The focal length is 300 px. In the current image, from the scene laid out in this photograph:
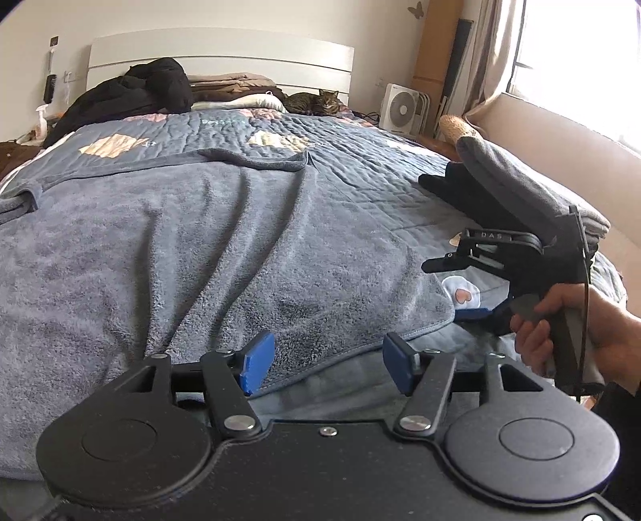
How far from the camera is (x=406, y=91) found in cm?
171.5

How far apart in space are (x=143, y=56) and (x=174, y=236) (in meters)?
1.627

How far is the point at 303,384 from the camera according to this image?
0.216 meters

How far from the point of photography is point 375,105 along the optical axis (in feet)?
6.428

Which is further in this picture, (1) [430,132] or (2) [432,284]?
(1) [430,132]

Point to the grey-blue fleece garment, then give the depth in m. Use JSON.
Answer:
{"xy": [168, 249], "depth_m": 0.320}

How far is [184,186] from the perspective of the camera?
47.4cm

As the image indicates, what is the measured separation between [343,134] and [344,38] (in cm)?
111.7

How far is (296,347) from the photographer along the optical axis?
0.239m

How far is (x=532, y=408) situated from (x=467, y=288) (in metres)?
0.353

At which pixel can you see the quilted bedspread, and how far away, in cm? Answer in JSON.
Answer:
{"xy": [360, 160], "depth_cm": 81.0}

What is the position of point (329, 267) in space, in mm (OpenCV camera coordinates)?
(1, 5, 340)

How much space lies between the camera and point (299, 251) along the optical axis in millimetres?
361

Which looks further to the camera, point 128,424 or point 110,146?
point 110,146

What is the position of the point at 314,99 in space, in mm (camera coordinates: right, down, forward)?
(-75, -931, 1517)

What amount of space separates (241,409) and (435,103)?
7.197 ft

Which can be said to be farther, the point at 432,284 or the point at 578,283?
the point at 432,284

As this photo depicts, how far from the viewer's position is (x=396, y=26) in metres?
1.641

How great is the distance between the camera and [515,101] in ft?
4.222
